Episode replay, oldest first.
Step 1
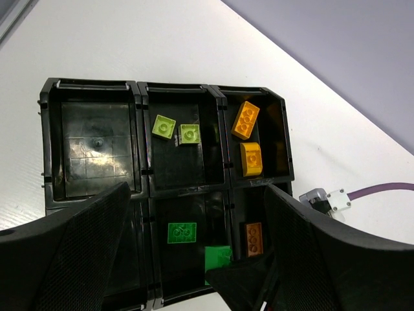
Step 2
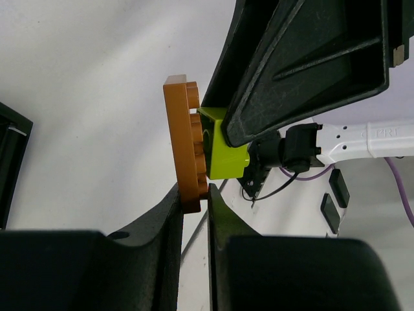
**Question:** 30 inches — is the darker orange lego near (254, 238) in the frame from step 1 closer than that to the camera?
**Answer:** yes

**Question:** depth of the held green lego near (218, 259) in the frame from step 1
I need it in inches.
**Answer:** I'd say 13.1 inches.

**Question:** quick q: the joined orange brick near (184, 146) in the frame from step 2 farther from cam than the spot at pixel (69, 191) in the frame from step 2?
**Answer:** no

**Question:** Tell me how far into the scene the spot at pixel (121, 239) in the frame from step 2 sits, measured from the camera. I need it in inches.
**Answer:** I'd estimate 2.7 inches.

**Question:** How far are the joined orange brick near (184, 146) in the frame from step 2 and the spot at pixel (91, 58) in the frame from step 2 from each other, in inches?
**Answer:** My estimate is 11.1 inches.

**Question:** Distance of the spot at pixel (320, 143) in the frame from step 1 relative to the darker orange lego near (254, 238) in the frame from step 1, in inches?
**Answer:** Somewhere around 10.2 inches.

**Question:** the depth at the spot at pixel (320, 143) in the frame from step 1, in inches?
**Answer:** Maybe 22.0 inches.

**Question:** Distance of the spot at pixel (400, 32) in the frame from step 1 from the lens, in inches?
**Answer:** Somewhere near 15.9 inches.

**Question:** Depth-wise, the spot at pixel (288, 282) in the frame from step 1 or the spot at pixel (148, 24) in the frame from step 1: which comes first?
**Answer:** the spot at pixel (288, 282) in the frame from step 1

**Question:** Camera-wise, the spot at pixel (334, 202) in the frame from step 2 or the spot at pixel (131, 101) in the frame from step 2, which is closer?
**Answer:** It's the spot at pixel (131, 101) in the frame from step 2.

